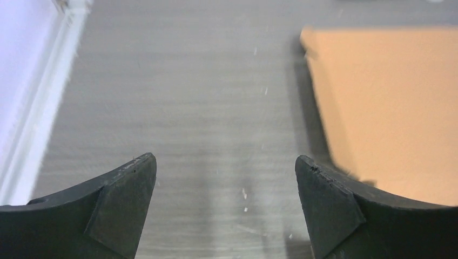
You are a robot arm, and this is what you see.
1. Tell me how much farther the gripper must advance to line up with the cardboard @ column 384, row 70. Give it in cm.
21.0 centimetres.
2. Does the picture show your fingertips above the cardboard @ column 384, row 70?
No.
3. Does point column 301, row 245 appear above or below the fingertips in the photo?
Below.
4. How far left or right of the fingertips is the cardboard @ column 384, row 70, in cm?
23.6 centimetres right.
